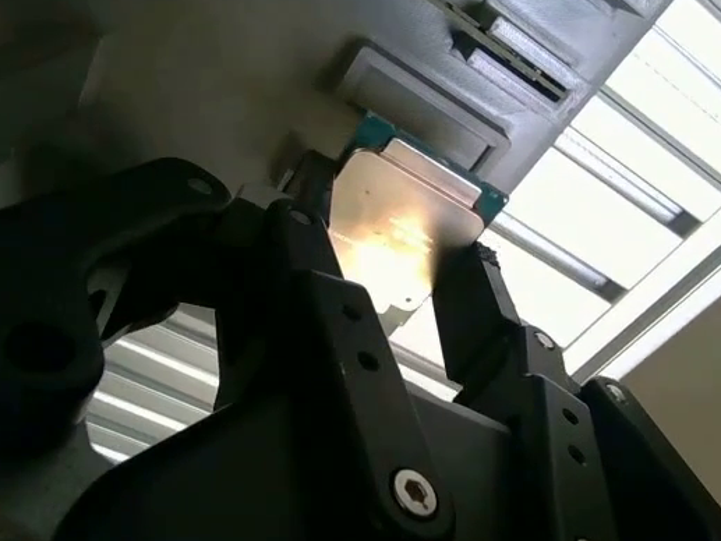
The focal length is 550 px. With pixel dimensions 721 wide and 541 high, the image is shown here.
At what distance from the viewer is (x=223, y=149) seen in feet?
0.63

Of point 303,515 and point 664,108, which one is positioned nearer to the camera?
point 303,515

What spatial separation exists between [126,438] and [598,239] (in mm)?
248

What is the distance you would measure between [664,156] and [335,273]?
15.8 cm

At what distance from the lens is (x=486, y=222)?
146 mm

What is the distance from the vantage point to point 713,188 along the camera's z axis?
0.675 feet

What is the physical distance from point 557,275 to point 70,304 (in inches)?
7.82

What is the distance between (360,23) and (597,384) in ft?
0.41

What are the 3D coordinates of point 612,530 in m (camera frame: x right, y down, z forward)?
(0.034, 0.035, 0.073)

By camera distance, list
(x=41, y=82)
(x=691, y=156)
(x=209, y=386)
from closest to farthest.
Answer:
(x=41, y=82), (x=691, y=156), (x=209, y=386)

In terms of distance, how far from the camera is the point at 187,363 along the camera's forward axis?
0.26 meters

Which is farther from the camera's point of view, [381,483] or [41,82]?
[41,82]

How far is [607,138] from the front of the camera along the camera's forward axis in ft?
0.64

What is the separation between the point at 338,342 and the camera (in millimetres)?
79

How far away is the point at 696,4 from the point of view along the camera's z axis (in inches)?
6.66

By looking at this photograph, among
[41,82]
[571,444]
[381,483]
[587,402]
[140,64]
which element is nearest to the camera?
[381,483]

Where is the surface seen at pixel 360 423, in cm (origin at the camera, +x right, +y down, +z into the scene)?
(0.0, 1.8, 6.7)

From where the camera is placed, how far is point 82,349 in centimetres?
6.5

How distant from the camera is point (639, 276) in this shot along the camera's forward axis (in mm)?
229

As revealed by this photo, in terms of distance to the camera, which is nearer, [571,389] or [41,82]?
[571,389]

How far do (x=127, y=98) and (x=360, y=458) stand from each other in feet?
0.53

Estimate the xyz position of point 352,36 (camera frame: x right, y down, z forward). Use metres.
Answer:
(-0.003, -0.073, 0.170)

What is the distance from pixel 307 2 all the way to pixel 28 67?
79mm
